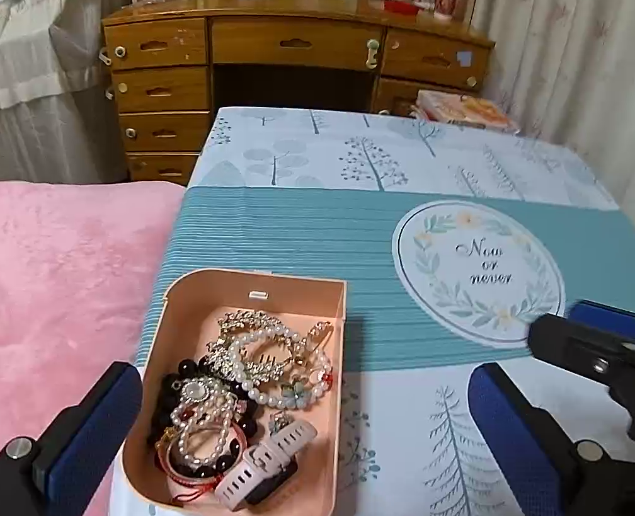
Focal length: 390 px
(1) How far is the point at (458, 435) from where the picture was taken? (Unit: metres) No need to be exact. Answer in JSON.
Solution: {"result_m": 0.26}
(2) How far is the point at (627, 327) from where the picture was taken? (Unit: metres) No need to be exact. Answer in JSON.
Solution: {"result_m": 0.13}
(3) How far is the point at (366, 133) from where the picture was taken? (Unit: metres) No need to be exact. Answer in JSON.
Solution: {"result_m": 0.55}
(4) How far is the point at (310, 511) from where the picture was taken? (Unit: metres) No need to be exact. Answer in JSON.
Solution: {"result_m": 0.21}
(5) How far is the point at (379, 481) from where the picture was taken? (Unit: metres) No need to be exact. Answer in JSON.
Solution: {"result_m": 0.23}
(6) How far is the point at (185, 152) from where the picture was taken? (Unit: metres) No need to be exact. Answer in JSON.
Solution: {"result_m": 1.23}
